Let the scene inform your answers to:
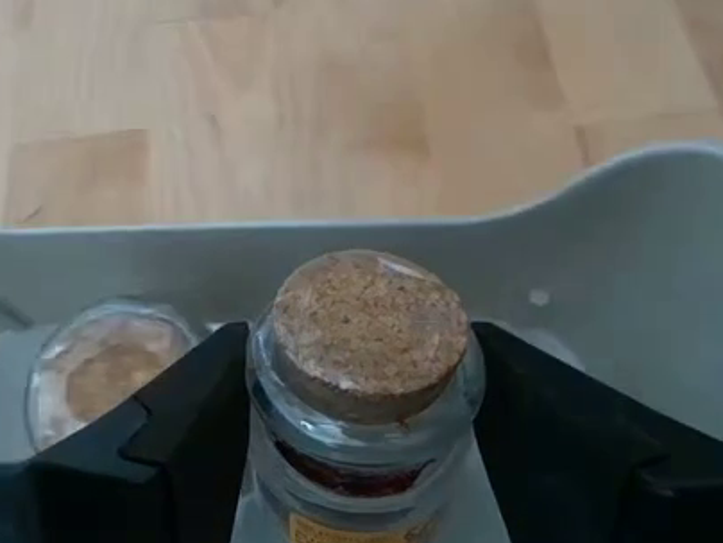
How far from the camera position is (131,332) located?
0.343 ft

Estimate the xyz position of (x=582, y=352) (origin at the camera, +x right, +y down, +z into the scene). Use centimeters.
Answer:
(5.4, 2.0, 15.1)

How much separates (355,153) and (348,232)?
0.253 ft

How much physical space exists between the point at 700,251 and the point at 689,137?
100 mm

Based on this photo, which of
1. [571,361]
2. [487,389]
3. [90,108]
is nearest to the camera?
[487,389]

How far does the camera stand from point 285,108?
193 mm

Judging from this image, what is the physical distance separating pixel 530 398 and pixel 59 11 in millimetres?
221

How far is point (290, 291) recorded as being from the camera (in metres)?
0.091

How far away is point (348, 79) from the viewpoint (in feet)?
0.649

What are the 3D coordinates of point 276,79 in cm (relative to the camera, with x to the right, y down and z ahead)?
(-3.0, -6.7, 19.8)

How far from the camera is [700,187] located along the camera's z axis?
4.02 inches

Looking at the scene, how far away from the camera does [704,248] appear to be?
0.356 ft

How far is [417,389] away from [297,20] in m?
0.169

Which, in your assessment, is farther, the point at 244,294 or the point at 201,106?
the point at 201,106

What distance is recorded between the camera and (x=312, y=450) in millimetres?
83

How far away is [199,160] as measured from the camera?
186 millimetres

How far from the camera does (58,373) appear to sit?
100 mm

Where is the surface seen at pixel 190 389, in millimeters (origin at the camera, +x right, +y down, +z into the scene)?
(-23, 16, 75)

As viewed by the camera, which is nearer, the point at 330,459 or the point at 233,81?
the point at 330,459

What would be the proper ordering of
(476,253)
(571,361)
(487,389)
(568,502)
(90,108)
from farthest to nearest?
1. (90,108)
2. (571,361)
3. (476,253)
4. (487,389)
5. (568,502)

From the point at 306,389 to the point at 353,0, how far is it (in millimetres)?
173

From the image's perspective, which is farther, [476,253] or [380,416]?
[476,253]

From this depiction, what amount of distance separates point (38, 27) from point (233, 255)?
0.155 metres
